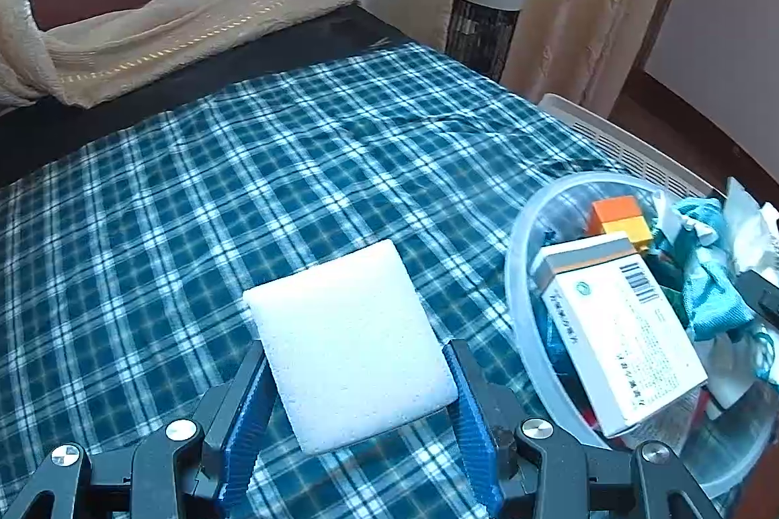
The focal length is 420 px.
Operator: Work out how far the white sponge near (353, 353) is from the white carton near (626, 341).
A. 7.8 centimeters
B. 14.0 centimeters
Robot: B
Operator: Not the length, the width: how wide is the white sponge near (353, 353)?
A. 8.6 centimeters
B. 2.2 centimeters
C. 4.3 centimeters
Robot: C
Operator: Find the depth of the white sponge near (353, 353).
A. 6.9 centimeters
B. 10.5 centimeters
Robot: B
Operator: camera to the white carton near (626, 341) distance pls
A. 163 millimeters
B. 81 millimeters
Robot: A
